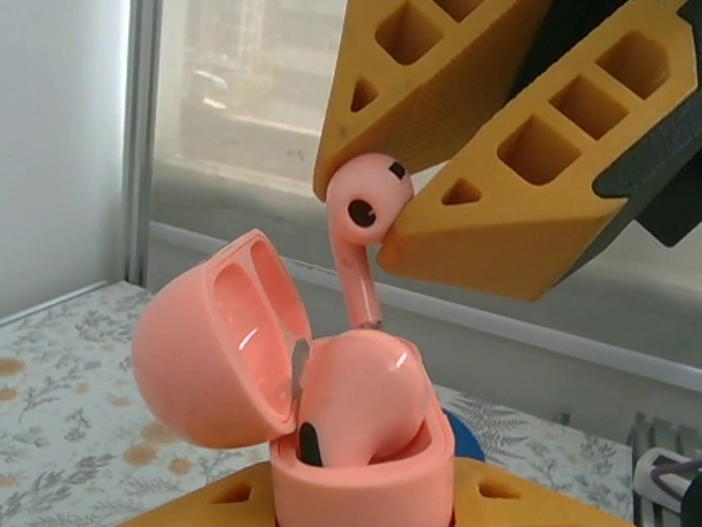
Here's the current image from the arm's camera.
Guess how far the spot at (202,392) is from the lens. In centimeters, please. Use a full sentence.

The range from the camera to the spot at (202,392) is 6.6 cm.

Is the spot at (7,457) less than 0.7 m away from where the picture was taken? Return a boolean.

True

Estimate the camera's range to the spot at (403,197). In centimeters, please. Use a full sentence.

Along the camera's viewing axis, the spot at (403,197) is 10.7 cm out.

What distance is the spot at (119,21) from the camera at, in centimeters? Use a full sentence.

From the viewpoint of this photo, the spot at (119,21) is 85.6 cm away.

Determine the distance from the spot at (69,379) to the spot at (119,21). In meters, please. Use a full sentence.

Going straight from the spot at (69,379) to the spot at (119,21) covers 0.486 m.

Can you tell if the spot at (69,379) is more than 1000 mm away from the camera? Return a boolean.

False

